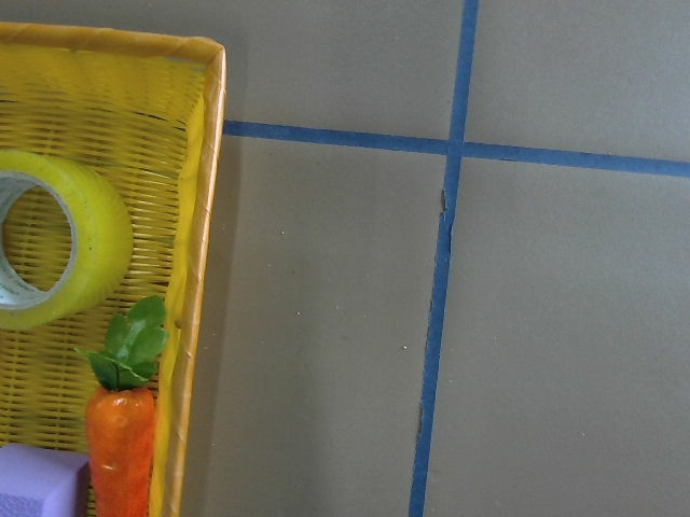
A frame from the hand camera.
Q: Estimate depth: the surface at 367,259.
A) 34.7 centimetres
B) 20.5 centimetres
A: A) 34.7 centimetres
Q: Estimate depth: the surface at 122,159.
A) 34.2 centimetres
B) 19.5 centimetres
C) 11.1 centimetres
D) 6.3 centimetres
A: A) 34.2 centimetres
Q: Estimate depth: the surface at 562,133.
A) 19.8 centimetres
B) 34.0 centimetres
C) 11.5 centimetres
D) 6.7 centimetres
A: B) 34.0 centimetres
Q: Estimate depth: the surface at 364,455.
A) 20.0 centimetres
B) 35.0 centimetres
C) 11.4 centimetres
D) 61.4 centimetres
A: B) 35.0 centimetres
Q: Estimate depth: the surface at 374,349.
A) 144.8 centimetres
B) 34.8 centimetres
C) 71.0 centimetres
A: B) 34.8 centimetres
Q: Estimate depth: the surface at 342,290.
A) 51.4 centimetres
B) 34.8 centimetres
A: B) 34.8 centimetres
